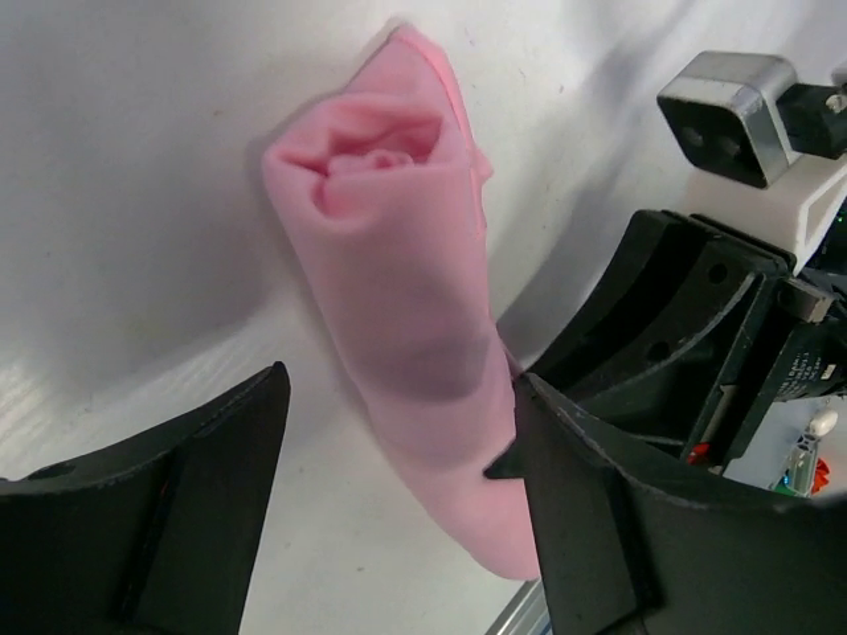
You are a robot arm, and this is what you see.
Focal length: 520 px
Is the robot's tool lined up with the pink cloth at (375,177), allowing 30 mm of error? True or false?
False
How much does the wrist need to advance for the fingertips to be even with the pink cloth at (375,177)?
38 mm
